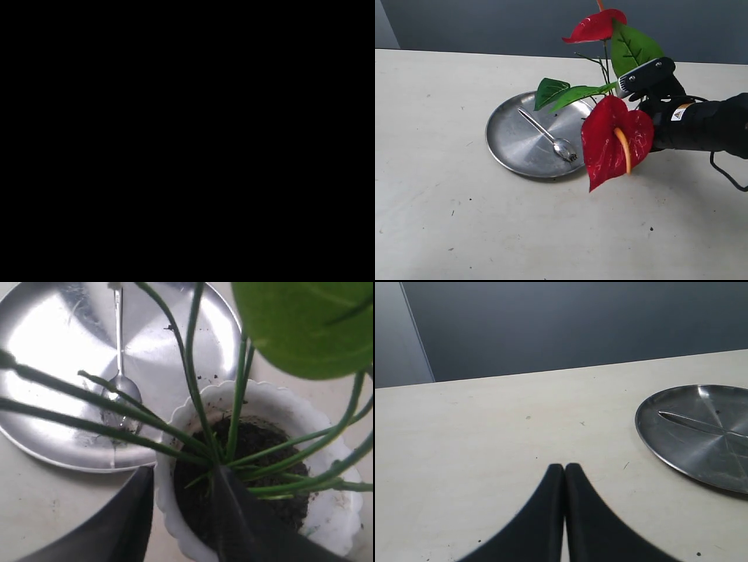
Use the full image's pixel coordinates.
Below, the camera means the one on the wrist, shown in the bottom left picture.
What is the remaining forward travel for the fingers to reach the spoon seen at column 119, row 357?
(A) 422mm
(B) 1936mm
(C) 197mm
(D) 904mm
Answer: C
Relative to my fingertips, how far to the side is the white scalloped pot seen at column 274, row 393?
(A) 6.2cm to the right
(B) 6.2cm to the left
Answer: A
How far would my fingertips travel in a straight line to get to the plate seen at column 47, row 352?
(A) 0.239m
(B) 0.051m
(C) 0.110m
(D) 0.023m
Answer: A
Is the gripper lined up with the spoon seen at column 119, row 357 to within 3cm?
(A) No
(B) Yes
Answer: A
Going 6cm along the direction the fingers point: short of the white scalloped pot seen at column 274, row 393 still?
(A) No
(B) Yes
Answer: B
